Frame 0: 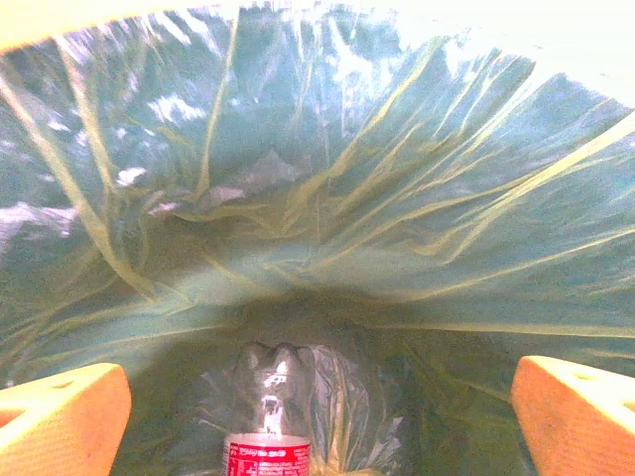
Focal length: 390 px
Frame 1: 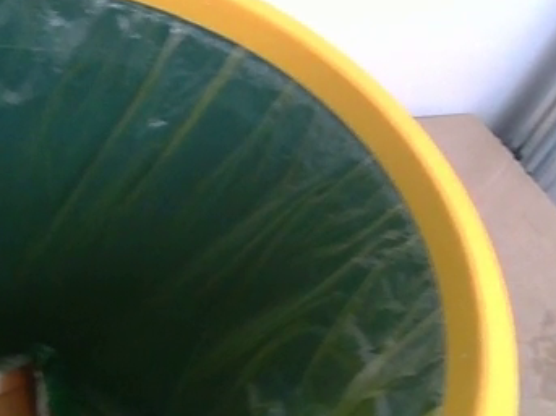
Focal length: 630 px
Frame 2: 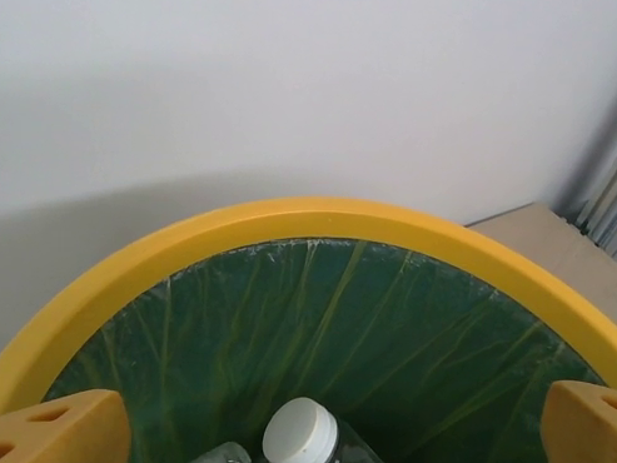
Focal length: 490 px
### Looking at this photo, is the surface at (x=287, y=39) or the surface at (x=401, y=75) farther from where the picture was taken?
the surface at (x=401, y=75)

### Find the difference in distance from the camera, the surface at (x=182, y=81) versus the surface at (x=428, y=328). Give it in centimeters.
roughly 10.8 cm

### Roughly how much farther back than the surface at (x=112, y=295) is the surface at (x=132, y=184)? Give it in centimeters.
roughly 22.5 cm

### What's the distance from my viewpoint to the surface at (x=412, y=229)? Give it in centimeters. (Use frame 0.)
roughly 15.3 cm

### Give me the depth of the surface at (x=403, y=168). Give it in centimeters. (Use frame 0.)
roughly 12.6 cm

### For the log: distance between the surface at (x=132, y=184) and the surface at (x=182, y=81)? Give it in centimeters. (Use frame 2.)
roughly 10.3 cm

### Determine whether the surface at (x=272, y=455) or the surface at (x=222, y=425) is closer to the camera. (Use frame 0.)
the surface at (x=272, y=455)

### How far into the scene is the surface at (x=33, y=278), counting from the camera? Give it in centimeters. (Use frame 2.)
roughly 44.7 cm

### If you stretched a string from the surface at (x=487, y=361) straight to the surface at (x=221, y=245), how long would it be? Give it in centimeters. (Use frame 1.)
roughly 16.6 cm

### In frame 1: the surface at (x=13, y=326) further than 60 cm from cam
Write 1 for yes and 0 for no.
0

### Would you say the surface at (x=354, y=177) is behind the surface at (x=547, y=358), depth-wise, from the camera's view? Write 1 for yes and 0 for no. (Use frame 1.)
0

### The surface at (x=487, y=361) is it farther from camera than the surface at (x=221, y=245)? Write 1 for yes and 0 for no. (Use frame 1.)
0

